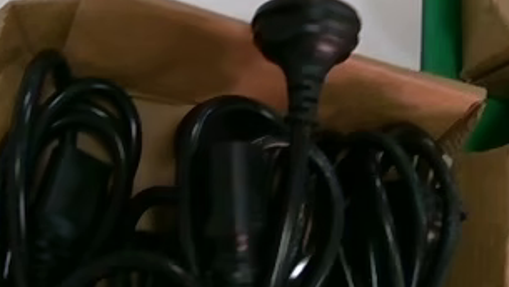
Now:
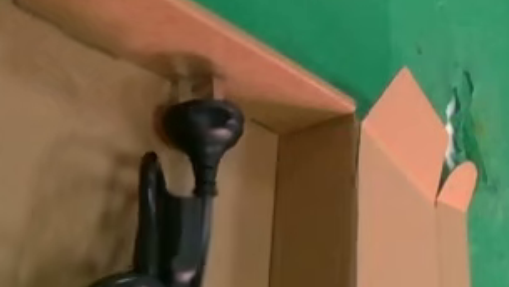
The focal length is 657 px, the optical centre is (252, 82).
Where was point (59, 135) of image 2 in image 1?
out of view
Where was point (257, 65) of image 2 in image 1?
out of view
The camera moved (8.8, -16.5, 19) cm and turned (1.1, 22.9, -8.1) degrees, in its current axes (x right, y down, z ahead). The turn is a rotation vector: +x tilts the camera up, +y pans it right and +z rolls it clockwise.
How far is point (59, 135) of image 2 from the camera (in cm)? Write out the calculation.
Match in image 1: out of view, so can't triangulate
Estimated depth ≈ 26.6 cm
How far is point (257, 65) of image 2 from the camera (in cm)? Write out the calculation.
Match in image 1: out of view, so can't triangulate
Estimated depth ≈ 30.1 cm
